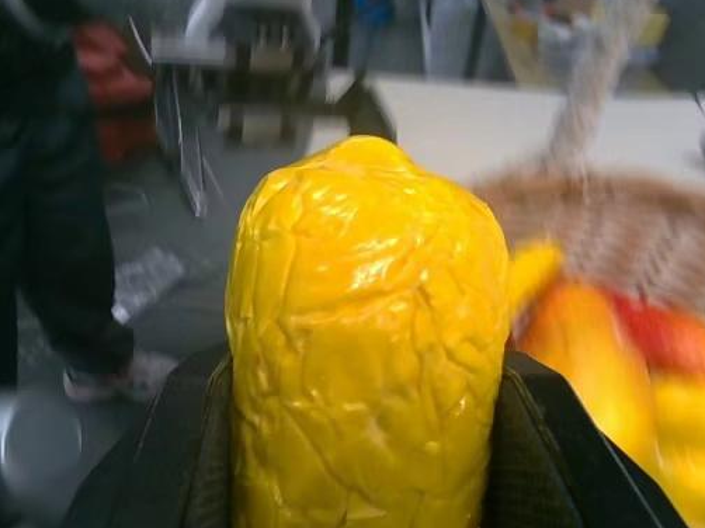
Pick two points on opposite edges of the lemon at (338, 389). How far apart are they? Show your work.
Actual size ≈ 3.6 cm
Edge pixels: (233, 389), (497, 389)
Apparent size = 497 − 233 = 264 px
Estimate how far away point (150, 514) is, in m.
0.058
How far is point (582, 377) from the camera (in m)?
0.210
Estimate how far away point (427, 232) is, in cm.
7.3
